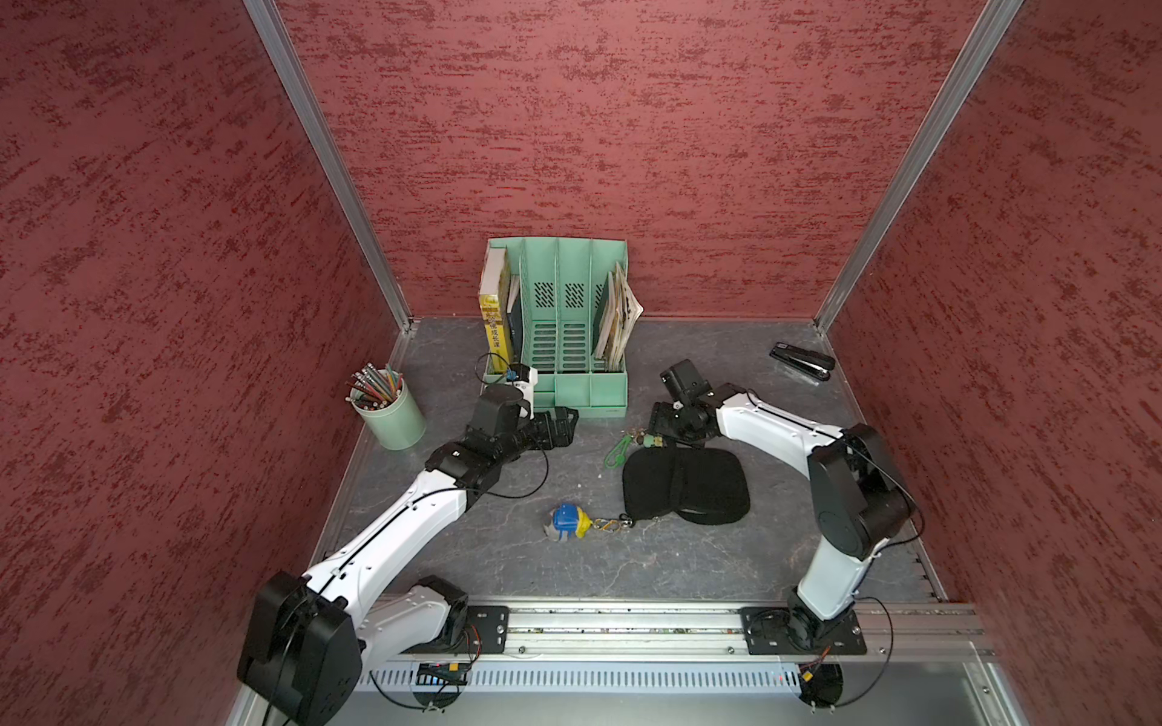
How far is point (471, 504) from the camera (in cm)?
58.3
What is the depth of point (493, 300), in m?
0.905
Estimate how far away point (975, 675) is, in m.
0.735
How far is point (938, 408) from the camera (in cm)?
85.7
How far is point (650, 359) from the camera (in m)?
1.141
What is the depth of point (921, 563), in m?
0.858
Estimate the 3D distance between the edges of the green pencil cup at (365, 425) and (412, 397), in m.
0.119
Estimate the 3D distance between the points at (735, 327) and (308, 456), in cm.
105.9
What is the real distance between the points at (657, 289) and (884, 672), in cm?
90.1
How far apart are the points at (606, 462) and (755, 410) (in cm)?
42.2
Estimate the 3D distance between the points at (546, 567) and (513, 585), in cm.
6.6
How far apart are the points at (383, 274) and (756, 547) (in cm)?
106.9
